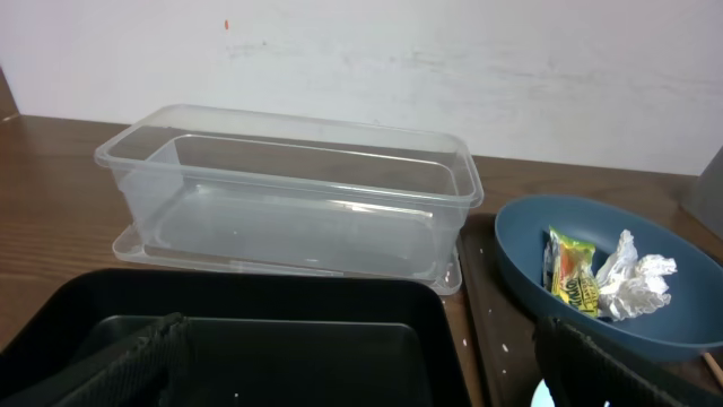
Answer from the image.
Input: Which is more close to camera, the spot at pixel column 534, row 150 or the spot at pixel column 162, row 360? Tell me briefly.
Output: That's the spot at pixel column 162, row 360.
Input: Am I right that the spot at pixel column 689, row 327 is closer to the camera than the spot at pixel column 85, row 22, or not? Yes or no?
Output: yes
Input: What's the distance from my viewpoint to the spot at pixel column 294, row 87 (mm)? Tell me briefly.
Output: About 567 mm.
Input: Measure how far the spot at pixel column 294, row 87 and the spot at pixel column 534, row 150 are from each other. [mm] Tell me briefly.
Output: The distance is about 408 mm.
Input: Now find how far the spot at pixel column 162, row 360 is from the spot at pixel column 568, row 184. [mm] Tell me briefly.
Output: I'd say 597 mm.
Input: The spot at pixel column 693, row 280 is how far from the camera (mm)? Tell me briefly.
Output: About 332 mm from the camera.
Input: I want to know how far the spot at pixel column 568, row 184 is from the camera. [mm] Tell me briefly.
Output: That's 556 mm.
